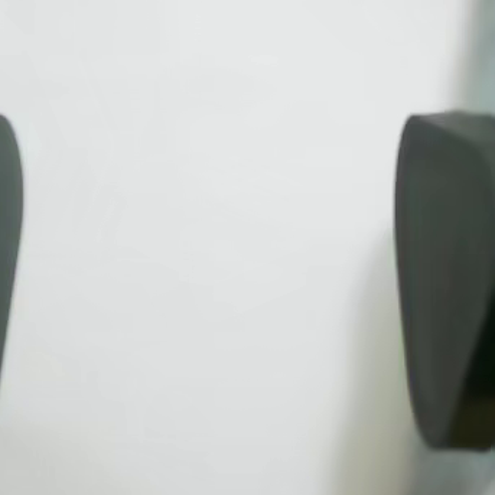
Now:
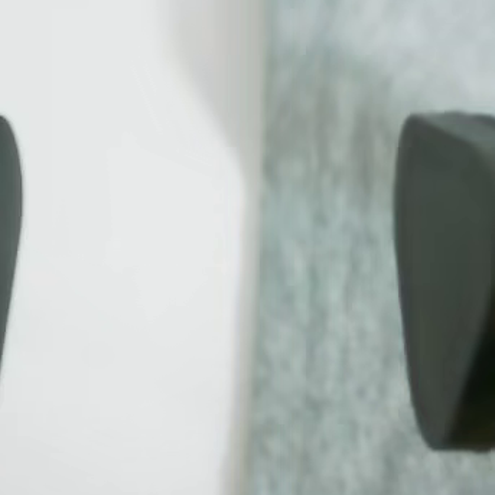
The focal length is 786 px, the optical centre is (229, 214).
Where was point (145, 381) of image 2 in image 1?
[340, 12]
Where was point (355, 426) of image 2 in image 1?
out of view
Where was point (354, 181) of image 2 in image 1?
out of view
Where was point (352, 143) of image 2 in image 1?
out of view
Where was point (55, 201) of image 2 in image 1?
out of view
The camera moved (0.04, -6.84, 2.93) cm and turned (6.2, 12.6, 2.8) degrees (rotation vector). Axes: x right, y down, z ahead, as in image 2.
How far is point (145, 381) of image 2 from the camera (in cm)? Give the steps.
In image 1: (340, 12)
Lens distortion: small
With the camera's turn undone = (340, 12) rotated by (-6.2, -12.6, -2.8) degrees = (158, 101)
Disparity in y = 101 - 381 = -280 px
Pixels from centre = 101 - 214 = -113 px
Depth = (focal length * move down - pixels from centre * move ahead) / disparity = (786 * (-6.84) - (-113) * 2.93) / (-280) = (-5376.24 - (-331.09)) / (-280) = -5045.15 / (-280) = 18.0 cm
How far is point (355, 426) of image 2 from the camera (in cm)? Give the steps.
In image 1: out of view, so can't triangulate
Depth ≈ 17.2 cm
